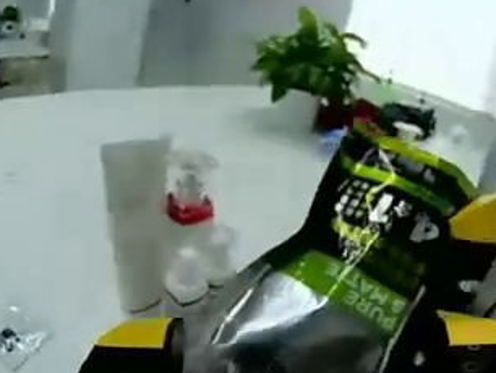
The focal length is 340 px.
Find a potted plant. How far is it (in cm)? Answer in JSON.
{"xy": [313, 67], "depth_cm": 92.3}
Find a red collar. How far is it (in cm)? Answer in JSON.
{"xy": [190, 200], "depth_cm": 26.8}
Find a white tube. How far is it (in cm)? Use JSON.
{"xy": [136, 219], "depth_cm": 23.4}
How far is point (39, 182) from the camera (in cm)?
44.8
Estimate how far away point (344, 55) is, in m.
1.00
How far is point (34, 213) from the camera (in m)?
0.38
